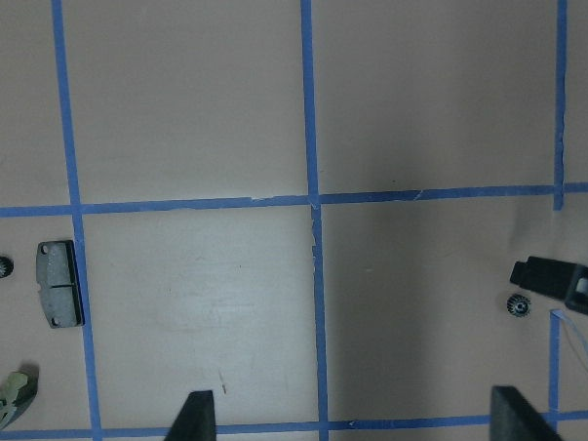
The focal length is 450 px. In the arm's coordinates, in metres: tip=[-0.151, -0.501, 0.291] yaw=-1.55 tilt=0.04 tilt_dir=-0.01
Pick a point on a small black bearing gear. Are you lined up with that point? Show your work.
Small black bearing gear: at (519, 304)
Going straight down, the gripper lands at: (329, 272)
Error right in the image ≈ 0.191 m
Error up in the image ≈ -0.037 m
Image right, in the arm's axes = (cos(yaw), sin(yaw)) = (cos(-1.55), sin(-1.55)) = (0.021, -1.000)
Image up, in the arm's axes = (-sin(yaw), cos(yaw)) = (1.000, 0.021)
Move = error right × image right + error up × image up = 0.191 × (0.021, -1.000) + (-0.037) × (1.000, 0.021) = (-0.033, -0.192) m
New position = tip + move = (-0.151, -0.501) + (-0.033, -0.192) = (-0.184, -0.693) m
Distance to move = √((-0.033)² + (-0.192)²) = 0.195 m
Lined up (within 0.02 m)? 0.195 ≥ 0.02, so no
